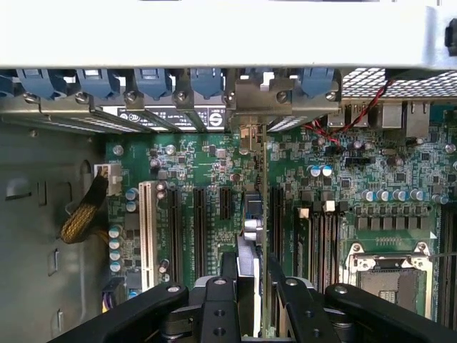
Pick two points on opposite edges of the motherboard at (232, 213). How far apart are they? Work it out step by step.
Real size ≈ 27.6 cm
Edge pixels: (109, 213), (445, 213)
Size in the image = 445 − 109 = 336 px
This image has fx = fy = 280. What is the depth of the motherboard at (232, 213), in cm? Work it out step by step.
Distance = focal length × real size / size in the image = 280 × 27.6 / 336 = 23.0 cm
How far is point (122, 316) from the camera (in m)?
0.08
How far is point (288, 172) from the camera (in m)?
0.23
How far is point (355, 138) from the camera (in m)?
0.23
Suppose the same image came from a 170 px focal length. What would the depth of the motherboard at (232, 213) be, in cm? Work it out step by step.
Distance = focal length × real size / size in the image = 170 × 27.6 / 336 = 14.0 cm
